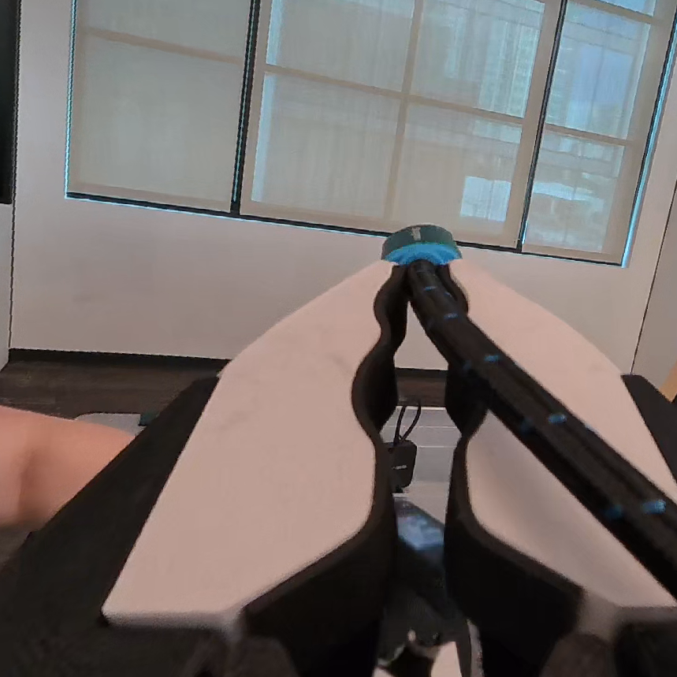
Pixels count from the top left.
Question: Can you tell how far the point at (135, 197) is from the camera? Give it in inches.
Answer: It's about 118.9 in away.

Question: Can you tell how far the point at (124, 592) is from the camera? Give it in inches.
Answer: It's about 2.8 in away.

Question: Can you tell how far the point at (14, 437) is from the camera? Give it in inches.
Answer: It's about 21.3 in away.

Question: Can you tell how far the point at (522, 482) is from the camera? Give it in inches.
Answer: It's about 3.0 in away.

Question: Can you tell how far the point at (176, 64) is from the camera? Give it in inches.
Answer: It's about 114.0 in away.

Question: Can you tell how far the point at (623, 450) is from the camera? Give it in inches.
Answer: It's about 3.1 in away.

